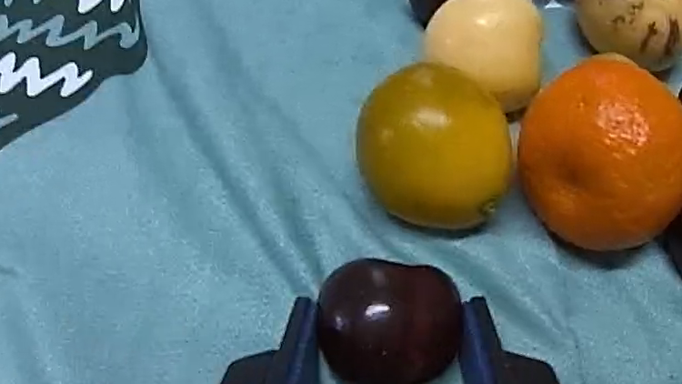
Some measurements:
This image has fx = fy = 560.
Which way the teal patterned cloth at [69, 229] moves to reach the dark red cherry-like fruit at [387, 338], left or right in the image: right.
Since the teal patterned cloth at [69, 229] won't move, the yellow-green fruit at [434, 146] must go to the left in the image to meet it.
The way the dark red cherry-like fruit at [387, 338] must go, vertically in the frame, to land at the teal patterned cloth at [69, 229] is up.
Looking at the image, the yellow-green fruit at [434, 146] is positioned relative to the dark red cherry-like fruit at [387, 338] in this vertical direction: up.
